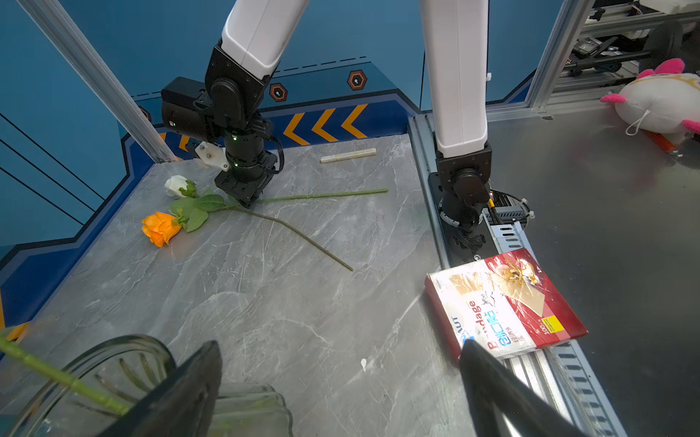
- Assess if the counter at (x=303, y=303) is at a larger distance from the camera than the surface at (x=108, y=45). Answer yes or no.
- no
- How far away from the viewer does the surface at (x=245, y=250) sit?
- approximately 457 mm
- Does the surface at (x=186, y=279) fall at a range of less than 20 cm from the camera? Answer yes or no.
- no
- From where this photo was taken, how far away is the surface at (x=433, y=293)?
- approximately 324 mm
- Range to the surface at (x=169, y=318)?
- approximately 395 mm
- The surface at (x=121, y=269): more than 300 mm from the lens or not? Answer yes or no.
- yes
